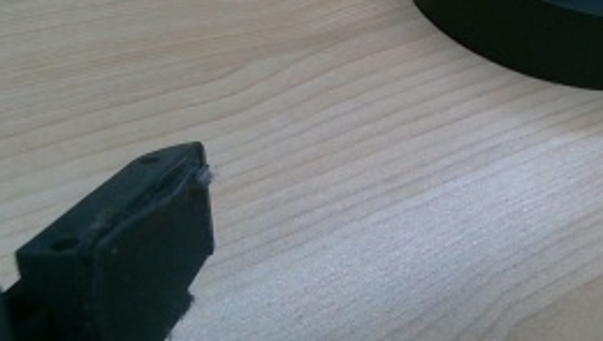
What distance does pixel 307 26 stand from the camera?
19.9 centimetres

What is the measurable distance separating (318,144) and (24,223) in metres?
0.083

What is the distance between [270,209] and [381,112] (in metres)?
0.052

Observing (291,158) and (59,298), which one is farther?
(291,158)

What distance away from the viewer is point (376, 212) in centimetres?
14.4

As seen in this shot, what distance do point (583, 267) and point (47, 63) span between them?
0.614 feet

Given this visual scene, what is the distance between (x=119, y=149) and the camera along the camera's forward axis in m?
0.163

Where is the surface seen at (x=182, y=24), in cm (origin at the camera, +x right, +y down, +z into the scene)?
(-4.6, -5.7, 20.2)

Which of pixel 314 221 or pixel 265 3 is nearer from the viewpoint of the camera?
pixel 314 221

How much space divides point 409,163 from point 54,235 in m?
0.108

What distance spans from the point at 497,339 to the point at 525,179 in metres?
0.053

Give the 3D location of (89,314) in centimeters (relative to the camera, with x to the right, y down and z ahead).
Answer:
(-2.5, 1.7, 6.7)

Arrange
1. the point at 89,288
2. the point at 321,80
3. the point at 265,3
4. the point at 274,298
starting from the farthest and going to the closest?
the point at 265,3 > the point at 321,80 > the point at 274,298 > the point at 89,288

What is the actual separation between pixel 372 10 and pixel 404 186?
9.1cm

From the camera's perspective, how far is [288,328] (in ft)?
0.412

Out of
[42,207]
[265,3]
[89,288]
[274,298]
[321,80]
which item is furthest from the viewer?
[265,3]

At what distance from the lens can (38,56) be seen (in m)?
0.192

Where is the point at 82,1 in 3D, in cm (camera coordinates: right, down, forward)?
(-8.7, -6.9, 21.3)

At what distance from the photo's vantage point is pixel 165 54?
19.1cm

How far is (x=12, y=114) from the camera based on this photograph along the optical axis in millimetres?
174

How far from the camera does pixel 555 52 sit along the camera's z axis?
0.165 meters

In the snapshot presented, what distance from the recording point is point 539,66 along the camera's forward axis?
0.171 m

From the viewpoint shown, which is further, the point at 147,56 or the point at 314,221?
the point at 147,56
